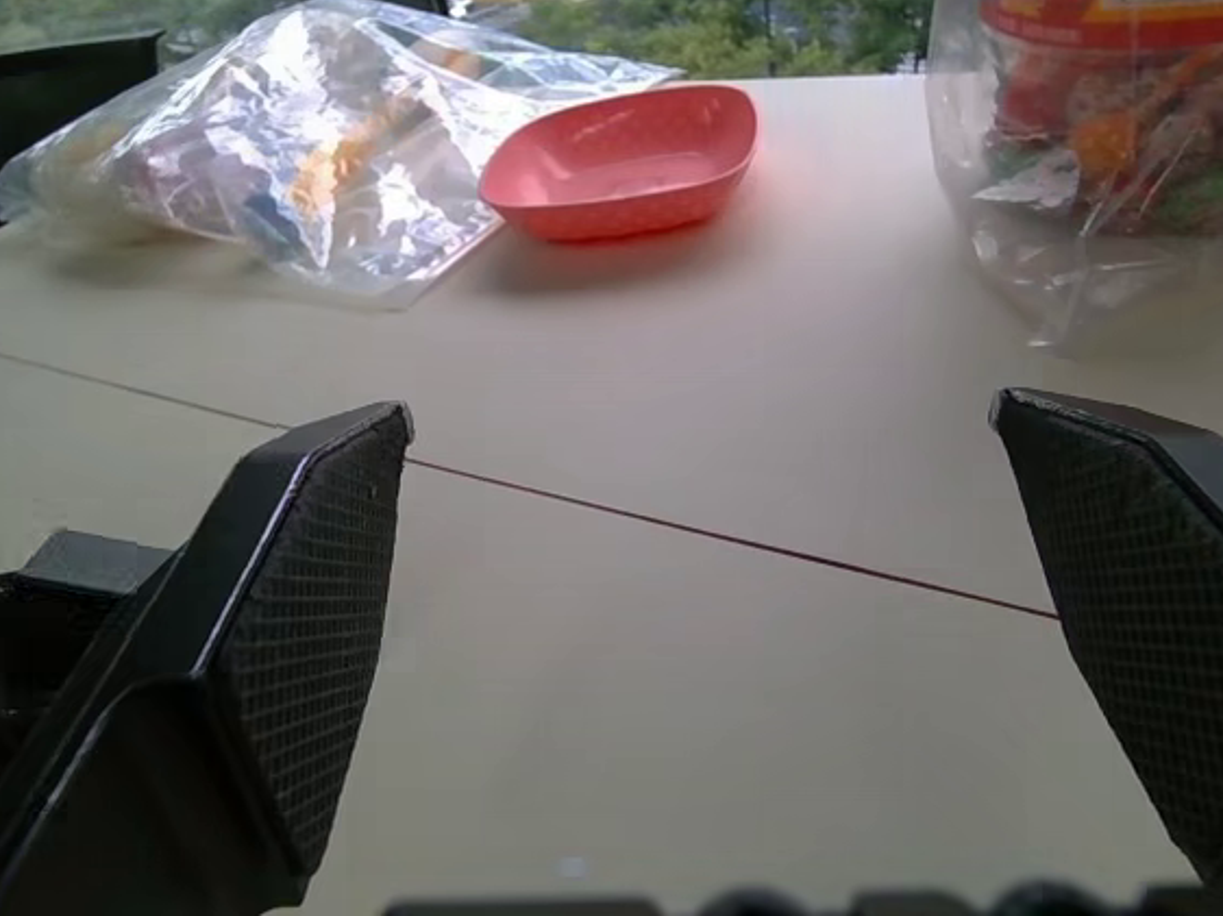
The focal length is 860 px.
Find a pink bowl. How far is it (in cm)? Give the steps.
Position in the image: (627, 162)
Edges: (482, 196), (755, 141)
Size in the image = sqrt((755 - 482)^2 + (196 - 141)^2) = 278 px
Physical size ≈ 15.2 cm
Distance from the camera = focal length * physical size / size in the image = 860 * 15.2 / 278 = 47.0 cm
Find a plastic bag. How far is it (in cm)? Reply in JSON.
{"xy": [320, 133], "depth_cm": 54.5}
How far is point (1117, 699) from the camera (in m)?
0.08
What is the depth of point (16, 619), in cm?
16.8
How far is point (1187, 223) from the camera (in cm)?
31.3
